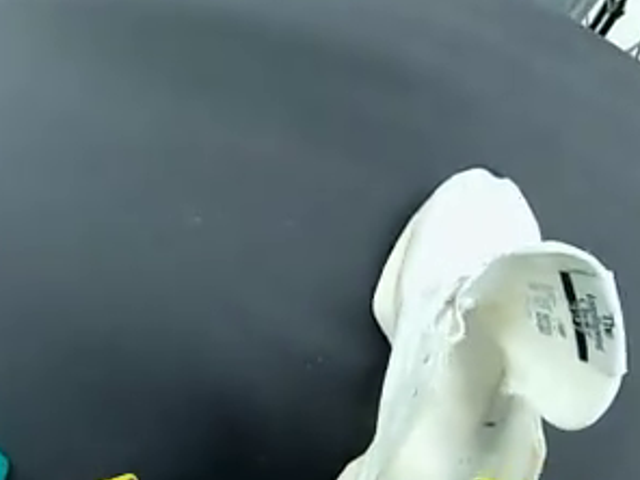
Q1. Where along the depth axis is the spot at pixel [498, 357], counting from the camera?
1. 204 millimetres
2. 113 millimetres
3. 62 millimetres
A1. 1

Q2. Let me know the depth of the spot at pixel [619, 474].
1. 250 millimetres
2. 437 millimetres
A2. 1

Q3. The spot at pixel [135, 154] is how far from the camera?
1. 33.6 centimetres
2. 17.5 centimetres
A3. 1

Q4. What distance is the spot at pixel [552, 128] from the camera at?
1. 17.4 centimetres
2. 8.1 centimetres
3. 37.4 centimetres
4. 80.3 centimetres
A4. 3

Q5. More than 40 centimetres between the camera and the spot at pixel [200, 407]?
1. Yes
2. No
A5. 2

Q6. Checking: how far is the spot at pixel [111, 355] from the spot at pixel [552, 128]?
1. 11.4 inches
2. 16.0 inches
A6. 2

